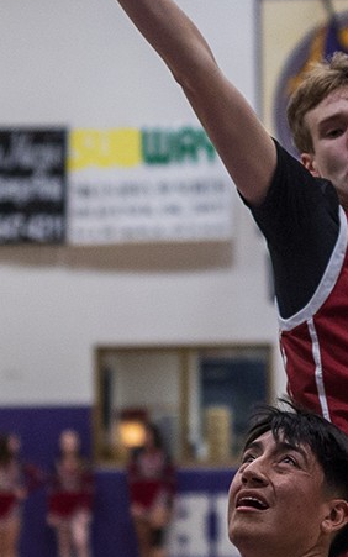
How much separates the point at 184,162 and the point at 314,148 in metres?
15.4

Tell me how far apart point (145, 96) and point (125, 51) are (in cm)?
61

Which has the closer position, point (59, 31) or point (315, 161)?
point (315, 161)

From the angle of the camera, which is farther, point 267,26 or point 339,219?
point 267,26

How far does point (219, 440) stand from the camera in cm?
1847

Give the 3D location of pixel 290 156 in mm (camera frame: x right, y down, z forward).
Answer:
(200, -208, 2697)

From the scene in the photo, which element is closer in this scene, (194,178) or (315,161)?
(315,161)

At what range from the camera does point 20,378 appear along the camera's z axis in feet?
60.6

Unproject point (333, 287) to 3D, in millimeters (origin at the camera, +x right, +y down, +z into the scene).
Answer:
(281, 15, 2756)

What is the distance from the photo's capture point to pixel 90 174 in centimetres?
1853

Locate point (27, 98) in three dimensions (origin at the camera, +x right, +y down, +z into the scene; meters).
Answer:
(-1.73, -2.12, 18.77)

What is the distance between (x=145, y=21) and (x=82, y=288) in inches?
632

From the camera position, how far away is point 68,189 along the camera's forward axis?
18.5 m

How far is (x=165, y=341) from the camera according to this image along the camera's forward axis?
1837 cm

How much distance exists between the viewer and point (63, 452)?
59.5 ft

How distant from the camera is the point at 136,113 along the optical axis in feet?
61.1

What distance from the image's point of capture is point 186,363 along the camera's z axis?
60.7 ft

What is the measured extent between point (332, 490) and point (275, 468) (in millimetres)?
107

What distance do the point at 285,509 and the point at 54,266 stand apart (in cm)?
1635

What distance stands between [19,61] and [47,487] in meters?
5.05

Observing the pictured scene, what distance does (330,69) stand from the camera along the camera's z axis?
2945 mm
